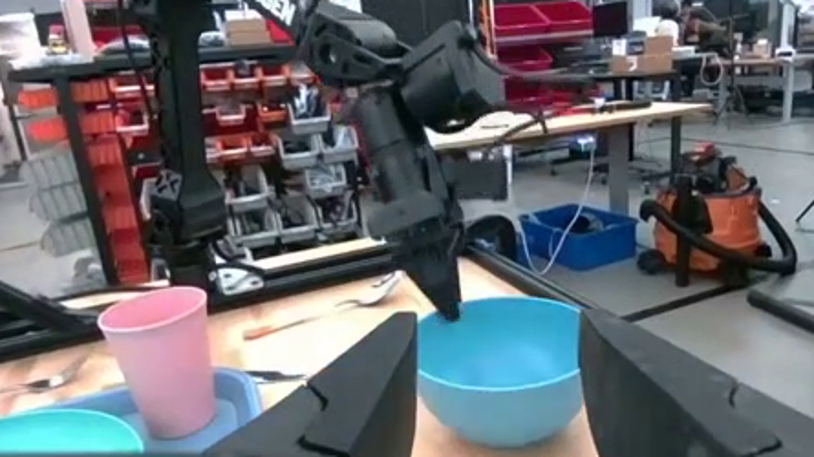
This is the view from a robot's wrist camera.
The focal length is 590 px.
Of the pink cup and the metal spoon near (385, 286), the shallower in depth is the pink cup.
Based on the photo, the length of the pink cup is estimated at 0.12 m.
